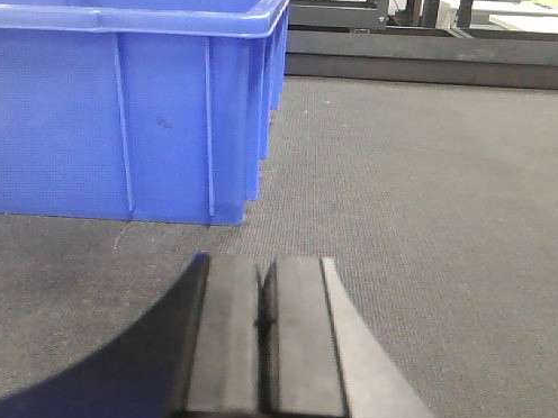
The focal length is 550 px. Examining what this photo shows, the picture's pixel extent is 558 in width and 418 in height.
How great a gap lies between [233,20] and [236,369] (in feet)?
1.038

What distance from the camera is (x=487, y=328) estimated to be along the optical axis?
0.355 metres

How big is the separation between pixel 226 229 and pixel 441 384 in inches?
8.17

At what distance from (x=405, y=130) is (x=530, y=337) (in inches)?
16.85

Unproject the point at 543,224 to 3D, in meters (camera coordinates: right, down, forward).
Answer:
(0.231, 0.013, 0.504)

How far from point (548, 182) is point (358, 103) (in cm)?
33.0

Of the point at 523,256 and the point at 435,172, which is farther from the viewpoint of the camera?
the point at 435,172

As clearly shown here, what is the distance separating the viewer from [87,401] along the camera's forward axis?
6.8cm

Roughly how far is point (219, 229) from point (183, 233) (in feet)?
0.097

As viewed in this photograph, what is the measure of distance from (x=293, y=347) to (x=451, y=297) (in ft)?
1.047

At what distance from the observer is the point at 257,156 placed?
0.443 meters

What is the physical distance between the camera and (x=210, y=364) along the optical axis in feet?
0.257

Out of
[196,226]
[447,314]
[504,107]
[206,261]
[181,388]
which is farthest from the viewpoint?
[504,107]

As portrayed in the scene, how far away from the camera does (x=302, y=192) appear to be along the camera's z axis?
530 mm

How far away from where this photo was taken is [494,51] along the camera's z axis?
3.450 feet

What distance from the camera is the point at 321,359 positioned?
87mm

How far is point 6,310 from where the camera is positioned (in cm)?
33.5

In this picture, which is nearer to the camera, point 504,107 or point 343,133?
point 343,133

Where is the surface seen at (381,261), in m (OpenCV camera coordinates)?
(0.076, 0.039, 0.421)

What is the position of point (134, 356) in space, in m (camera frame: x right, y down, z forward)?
(-0.021, 0.022, 0.083)

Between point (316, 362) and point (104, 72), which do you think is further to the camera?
point (104, 72)

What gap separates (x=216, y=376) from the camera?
76 mm

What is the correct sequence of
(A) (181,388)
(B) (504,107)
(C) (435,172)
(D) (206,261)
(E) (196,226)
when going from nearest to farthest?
1. (A) (181,388)
2. (D) (206,261)
3. (E) (196,226)
4. (C) (435,172)
5. (B) (504,107)
